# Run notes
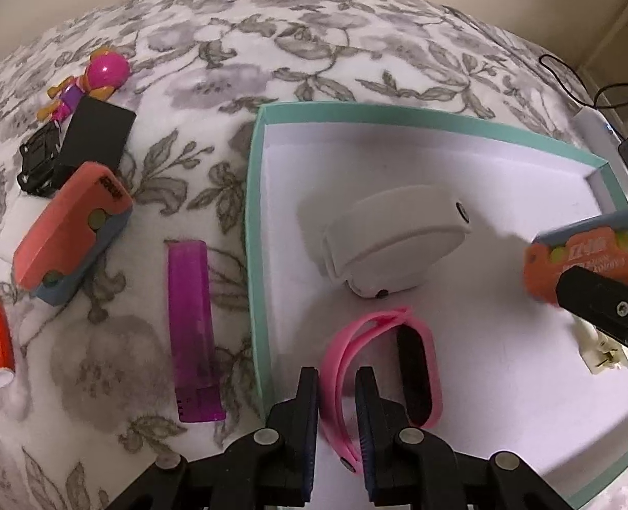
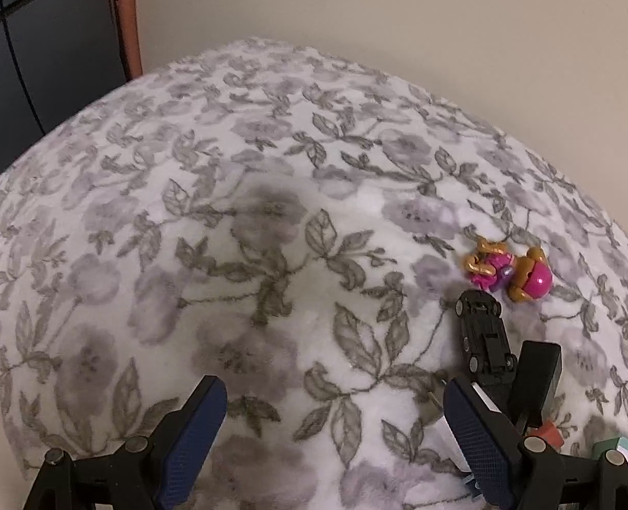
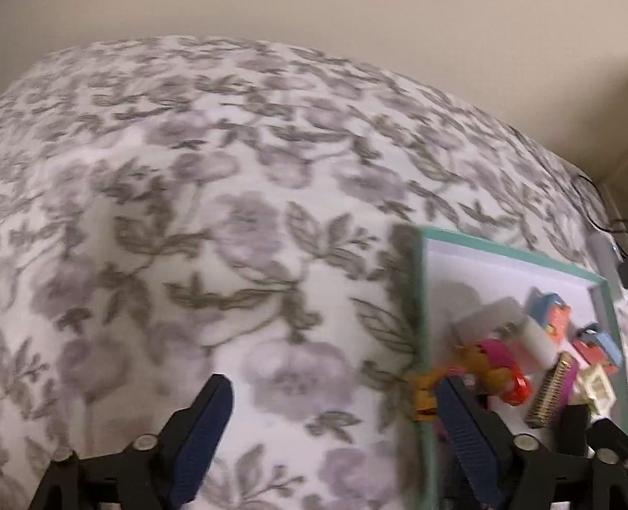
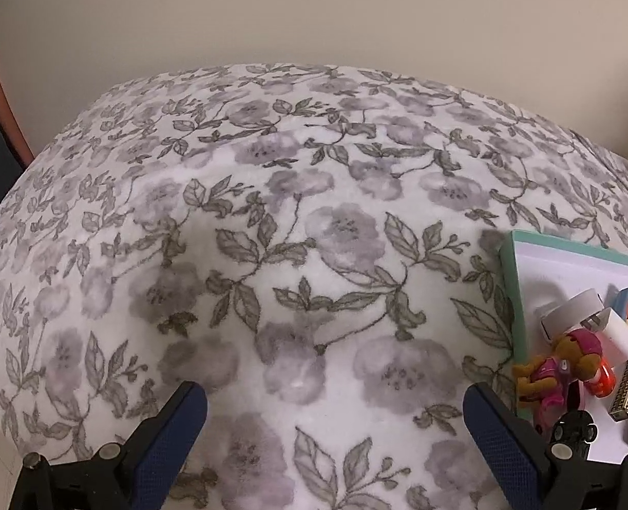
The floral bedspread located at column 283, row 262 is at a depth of 26.0cm.
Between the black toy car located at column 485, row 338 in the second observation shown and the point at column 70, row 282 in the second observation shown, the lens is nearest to the black toy car located at column 485, row 338 in the second observation shown.
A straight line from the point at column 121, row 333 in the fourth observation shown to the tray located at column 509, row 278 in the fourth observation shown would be 33.1cm long.
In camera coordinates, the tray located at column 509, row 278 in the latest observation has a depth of 22.2cm.
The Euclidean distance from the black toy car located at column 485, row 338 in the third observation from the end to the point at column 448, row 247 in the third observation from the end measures 9.8cm.
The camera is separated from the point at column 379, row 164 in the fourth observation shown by 32.7cm.
